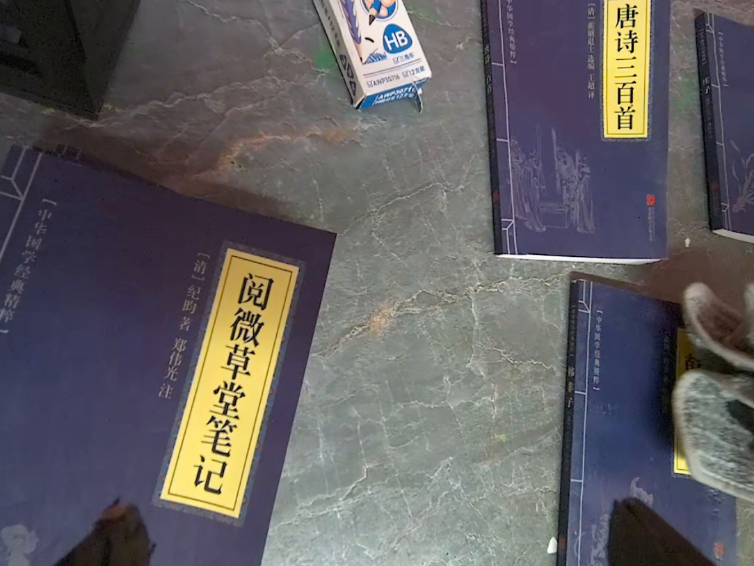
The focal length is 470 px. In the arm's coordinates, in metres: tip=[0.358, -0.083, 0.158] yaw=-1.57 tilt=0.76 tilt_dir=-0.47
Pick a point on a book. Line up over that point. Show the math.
Book: pixel (636, 460)
Where the gripper would land: (283, 448)
Offset right in the image ≈ 0.243 m
Offset up in the image ≈ -0.030 m
Image right, in the arm's axes = (cos(yaw), sin(yaw)) = (cos(-1.57), sin(-1.57)) = (0.001, -1.000)
Image up, in the arm's axes = (-sin(yaw), cos(yaw)) = (1.000, 0.001)
Move = offset right * image right + offset up * image up = 0.243 * (0.001, -1.000) + (-0.030) * (1.000, 0.001) = (-0.030, -0.243) m
Target = tip + move = (0.358, -0.083) + (-0.030, -0.243) = (0.328, -0.326) m
Length of the move = sqrt((-0.030)^2 + (-0.243)^2) = 0.245 m
Lined up already (within 0.02 m)? 0.245 >= 0.02, so no
